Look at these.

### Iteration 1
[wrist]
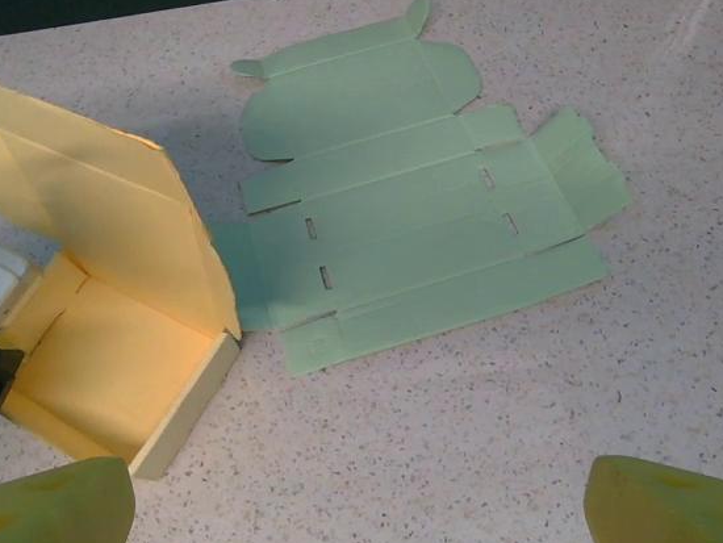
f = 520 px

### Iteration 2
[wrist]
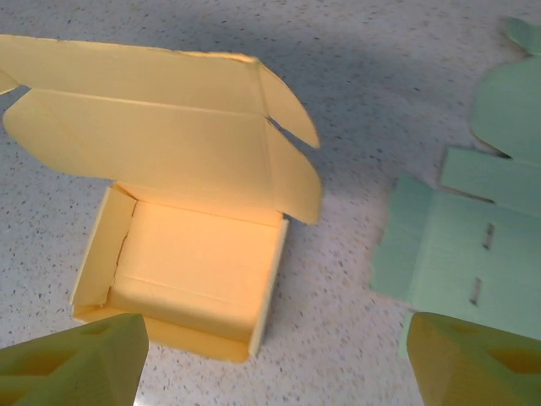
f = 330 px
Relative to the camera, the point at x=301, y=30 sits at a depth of 33.4 centimeters.
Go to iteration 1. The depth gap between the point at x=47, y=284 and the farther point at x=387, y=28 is 13.4 centimeters.
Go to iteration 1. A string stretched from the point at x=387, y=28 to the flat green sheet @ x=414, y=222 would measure 22.2 centimeters.
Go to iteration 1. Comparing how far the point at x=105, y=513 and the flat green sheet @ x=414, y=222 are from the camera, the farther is the flat green sheet @ x=414, y=222.
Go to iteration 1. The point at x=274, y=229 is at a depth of 40.5 centimeters.
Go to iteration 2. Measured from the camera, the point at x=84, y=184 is 32.5 centimeters away.
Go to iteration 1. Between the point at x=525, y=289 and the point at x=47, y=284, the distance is 34.3 centimeters.
